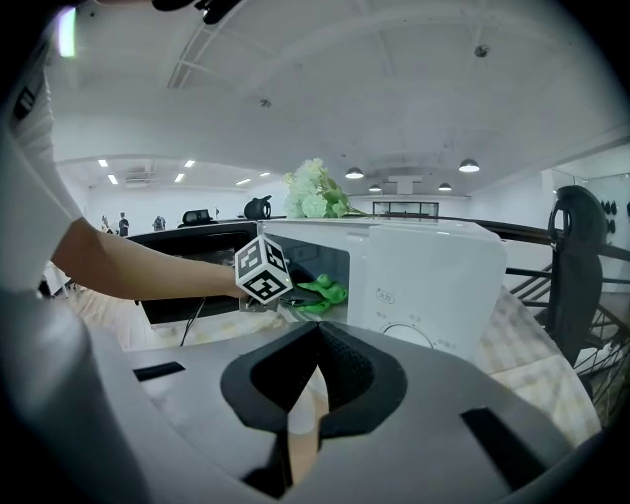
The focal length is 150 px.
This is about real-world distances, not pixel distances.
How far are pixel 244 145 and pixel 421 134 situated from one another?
4577 millimetres

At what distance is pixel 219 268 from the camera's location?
0.820 ft

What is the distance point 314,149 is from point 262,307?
16.124 feet

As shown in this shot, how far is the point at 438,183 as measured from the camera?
15.488 ft

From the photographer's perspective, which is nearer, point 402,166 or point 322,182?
point 322,182

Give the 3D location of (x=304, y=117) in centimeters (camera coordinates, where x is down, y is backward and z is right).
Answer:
(-322.9, -288.7, -27.3)

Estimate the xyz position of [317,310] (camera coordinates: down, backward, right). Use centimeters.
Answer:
(13.8, -34.4, 0.6)

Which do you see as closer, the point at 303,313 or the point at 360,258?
the point at 360,258

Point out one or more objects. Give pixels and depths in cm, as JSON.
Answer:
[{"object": "cloth", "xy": [326, 291], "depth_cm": 33.5}]

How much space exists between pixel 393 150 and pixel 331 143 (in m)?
2.125

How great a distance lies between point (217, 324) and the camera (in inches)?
13.86

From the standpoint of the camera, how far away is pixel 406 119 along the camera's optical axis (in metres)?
2.577

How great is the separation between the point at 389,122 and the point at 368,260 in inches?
184.08

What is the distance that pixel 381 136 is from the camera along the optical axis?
3499 mm

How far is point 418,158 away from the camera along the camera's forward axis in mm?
4157

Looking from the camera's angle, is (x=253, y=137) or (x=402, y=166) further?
(x=402, y=166)

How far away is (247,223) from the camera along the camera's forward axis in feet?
1.210

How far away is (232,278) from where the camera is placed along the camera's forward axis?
252 mm
